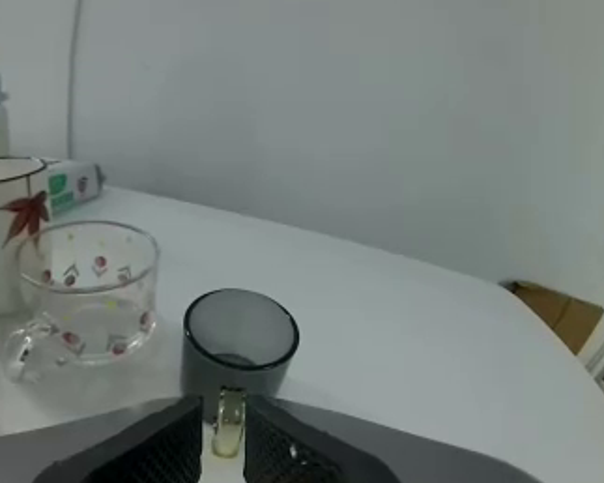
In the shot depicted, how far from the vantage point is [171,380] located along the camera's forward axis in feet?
0.443

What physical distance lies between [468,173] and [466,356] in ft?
1.344

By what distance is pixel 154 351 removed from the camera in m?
0.149

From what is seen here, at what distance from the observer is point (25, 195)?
0.104 meters

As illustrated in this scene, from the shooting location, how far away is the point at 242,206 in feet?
1.693

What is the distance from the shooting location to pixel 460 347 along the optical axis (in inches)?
10.25

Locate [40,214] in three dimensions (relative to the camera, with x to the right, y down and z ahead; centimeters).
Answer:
(-15.1, -1.9, 11.9)

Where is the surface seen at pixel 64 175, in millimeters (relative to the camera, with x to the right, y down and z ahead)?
(-269, -85, 249)

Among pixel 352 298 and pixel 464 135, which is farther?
pixel 464 135

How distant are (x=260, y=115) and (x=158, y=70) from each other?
0.657 feet

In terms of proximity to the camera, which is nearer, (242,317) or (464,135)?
(242,317)

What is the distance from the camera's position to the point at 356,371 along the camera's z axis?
19.3 centimetres

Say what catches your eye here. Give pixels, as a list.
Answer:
- small dark glass cup (240, 336)
- patterned glass cup (88, 281)

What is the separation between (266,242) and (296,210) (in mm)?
198

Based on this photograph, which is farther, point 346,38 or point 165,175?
point 165,175

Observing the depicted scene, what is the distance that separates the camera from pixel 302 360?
18.6 centimetres

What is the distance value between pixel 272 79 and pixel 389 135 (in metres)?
0.223

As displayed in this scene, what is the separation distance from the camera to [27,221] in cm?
10.9
